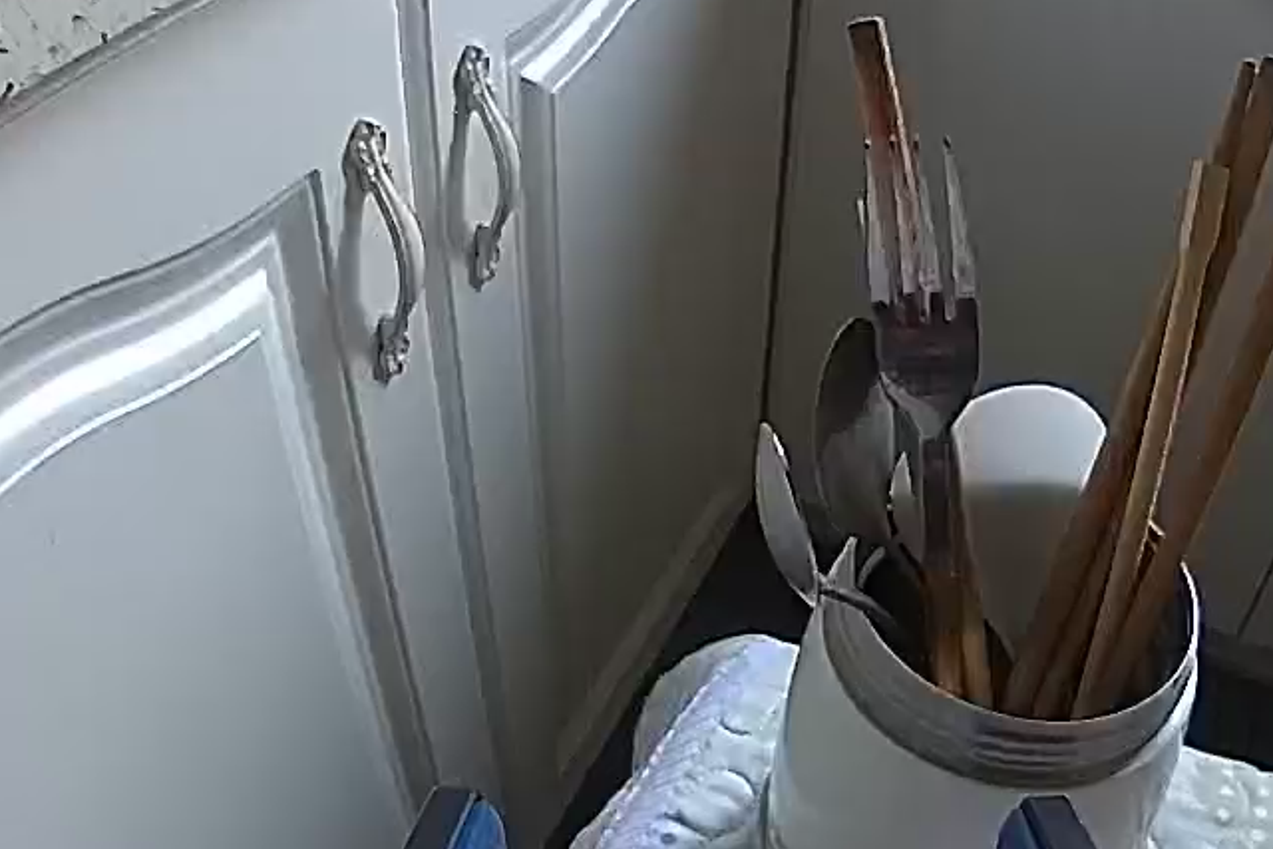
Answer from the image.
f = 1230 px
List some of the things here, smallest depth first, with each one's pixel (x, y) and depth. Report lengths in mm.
1. metal fork: [919, 251], 245 mm
2. wooden chopstick: [1204, 205], 254 mm
3. metal spoon: [854, 448], 258 mm
4. wooden chopstick: [957, 641], 277 mm
5. wooden chopstick: [1069, 591], 284 mm

